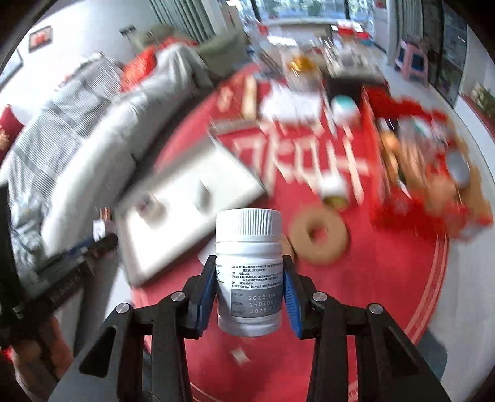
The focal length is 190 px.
The white pill bottle at (x=250, y=263) width?
A: 0.04 metres B: 0.02 metres C: 0.08 metres D: 0.05 metres
A: 0.04 metres
Tell me the distance from the viewpoint to the white pill bottle at (x=250, y=263).
A: 0.02 metres B: 0.09 metres C: 0.05 metres D: 0.18 metres
B: 0.09 metres
